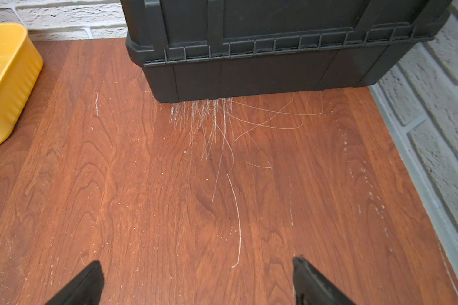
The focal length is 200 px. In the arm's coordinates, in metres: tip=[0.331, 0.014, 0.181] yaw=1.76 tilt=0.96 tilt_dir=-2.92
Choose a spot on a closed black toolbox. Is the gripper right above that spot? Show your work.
Closed black toolbox: at (280, 41)
Spot straight below the gripper: (208, 274)
Gap right in the picture ≈ 0.099 m
Gap up in the picture ≈ 0.250 m
Picture right, in the arm's axes = (cos(yaw), sin(yaw)) = (cos(1.76), sin(1.76)) = (-0.188, 0.982)
Picture up, in the arm's axes = (-sin(yaw), cos(yaw)) = (-0.982, -0.188)
Move = gap right * picture right + gap up * picture up = 0.099 * (-0.188, 0.982) + 0.250 * (-0.982, -0.188) = (-0.264, 0.050) m
Target = tip + move = (0.331, 0.014) + (-0.264, 0.050) = (0.067, 0.064) m
Length of the move = sqrt((-0.264)^2 + 0.050^2) = 0.269 m
Lined up (within 0.02 m)? 0.269 >= 0.02, so no
